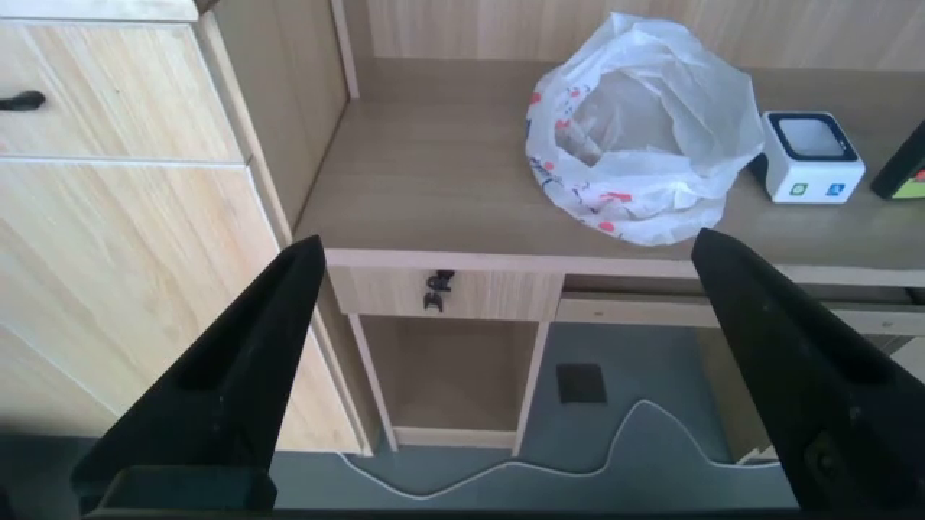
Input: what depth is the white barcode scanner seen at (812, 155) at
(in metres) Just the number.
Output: 0.573
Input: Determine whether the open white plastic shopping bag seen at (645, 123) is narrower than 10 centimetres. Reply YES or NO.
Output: NO
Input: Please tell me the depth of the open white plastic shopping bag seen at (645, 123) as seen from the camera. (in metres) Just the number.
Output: 0.674
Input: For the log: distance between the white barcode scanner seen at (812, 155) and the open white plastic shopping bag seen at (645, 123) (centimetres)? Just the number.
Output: 20.5
